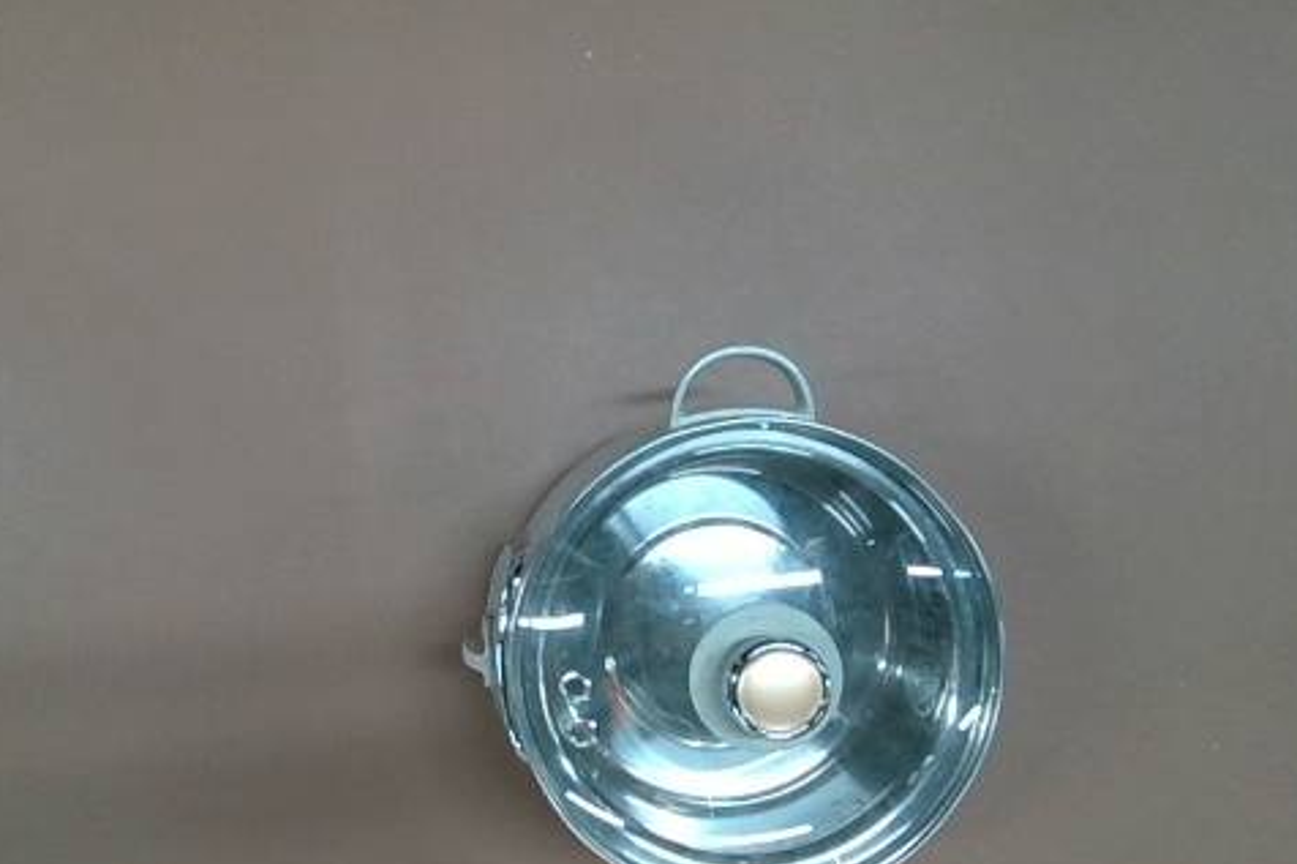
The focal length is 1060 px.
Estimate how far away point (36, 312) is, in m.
0.639
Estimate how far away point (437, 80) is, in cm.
62.8
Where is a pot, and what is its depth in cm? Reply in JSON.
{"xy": [737, 650], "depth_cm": 46.9}
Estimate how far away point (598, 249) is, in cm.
63.2
